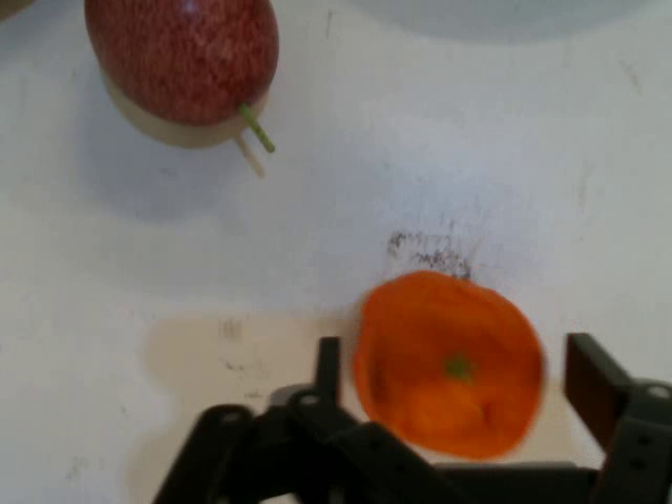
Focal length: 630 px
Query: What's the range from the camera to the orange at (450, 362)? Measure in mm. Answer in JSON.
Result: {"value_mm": 195}
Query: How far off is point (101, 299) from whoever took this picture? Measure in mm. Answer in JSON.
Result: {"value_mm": 243}
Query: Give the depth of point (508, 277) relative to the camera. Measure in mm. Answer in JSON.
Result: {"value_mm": 243}
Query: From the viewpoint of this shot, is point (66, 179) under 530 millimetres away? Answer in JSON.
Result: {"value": true}
